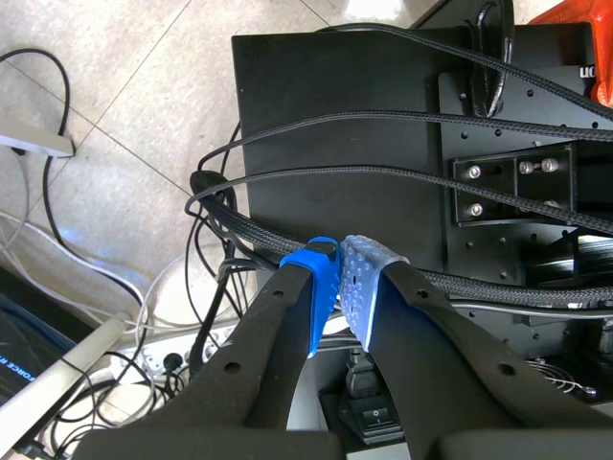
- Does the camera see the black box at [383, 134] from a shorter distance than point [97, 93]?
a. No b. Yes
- b
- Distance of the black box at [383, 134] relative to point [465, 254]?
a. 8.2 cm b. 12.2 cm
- b
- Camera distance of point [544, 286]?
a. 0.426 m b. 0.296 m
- b
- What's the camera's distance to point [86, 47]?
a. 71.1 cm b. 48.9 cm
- a
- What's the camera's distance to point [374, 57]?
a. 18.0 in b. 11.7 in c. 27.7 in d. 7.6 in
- b
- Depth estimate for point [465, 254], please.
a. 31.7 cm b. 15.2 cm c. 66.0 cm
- a
